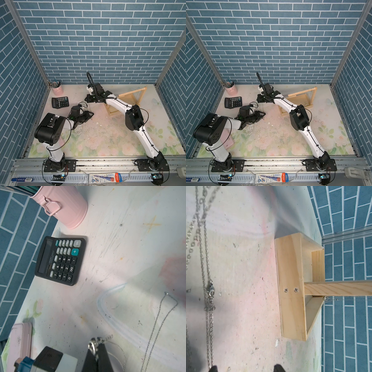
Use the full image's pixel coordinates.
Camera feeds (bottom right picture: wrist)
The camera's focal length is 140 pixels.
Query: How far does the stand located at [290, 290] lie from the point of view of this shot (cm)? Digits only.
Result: 21.8
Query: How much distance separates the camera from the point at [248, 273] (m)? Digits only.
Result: 0.149
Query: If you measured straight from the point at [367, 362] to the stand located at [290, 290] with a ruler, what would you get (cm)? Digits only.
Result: 64.5
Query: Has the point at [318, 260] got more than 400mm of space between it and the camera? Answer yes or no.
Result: Yes
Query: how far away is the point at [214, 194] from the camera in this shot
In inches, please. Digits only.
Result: 4.3
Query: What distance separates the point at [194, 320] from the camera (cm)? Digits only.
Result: 8.2
